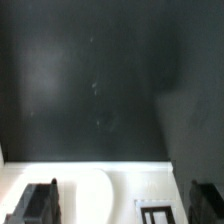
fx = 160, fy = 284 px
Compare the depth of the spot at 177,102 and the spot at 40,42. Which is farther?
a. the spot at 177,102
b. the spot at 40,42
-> a
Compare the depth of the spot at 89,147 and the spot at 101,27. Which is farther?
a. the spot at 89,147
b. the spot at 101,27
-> a
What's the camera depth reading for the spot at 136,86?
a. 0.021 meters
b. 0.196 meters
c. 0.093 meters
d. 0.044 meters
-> c
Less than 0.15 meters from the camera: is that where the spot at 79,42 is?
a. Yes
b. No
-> a
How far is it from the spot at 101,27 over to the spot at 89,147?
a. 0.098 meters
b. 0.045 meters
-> b
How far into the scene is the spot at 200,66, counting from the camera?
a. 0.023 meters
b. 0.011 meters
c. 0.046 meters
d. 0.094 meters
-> d
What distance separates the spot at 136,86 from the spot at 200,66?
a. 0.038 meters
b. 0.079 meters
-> a
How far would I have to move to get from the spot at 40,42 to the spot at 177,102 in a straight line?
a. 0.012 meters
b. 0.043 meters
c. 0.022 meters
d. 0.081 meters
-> d
